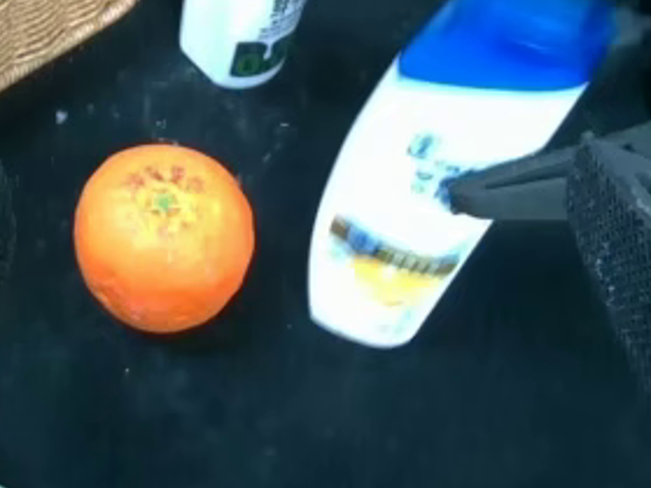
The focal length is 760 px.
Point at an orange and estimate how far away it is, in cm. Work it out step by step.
Location: (162, 227)
Edge pixels: (164, 145), (164, 332)
Size in the image = 332 - 145 = 187 px
True size ≈ 7.3 cm
Depth = focal length * true size / size in the image = 760 * 7.3 / 187 = 29.7 cm
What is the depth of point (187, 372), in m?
0.321
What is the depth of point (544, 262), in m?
0.372
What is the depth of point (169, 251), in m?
0.274
